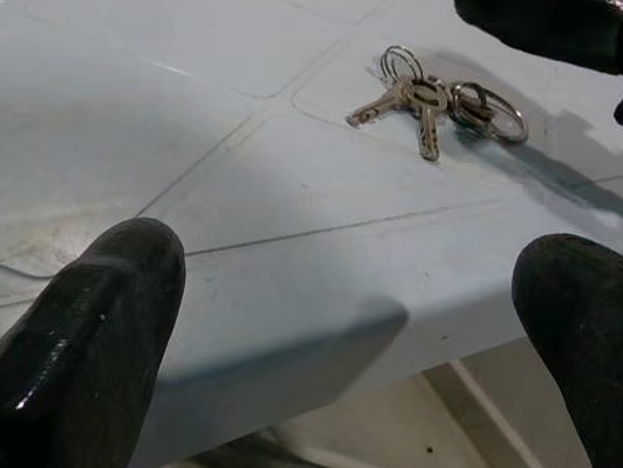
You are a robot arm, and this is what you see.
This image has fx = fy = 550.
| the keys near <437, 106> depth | 23.4 cm. |
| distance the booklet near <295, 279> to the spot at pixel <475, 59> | No booklet in this image. |
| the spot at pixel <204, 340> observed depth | 12.5 cm. |
